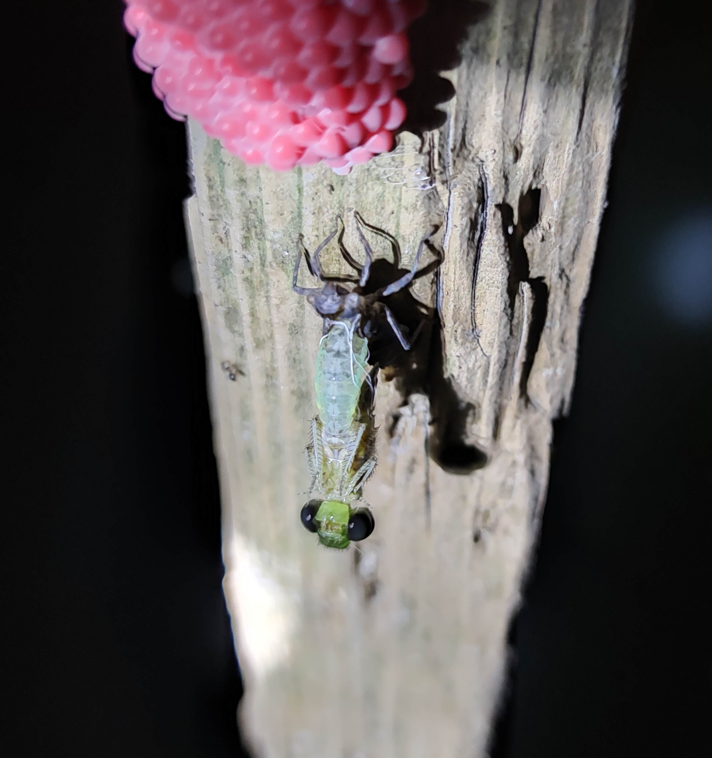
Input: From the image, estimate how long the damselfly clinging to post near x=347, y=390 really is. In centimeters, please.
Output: 3.4 cm
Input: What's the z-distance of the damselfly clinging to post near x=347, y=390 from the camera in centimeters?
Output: 9.1 cm
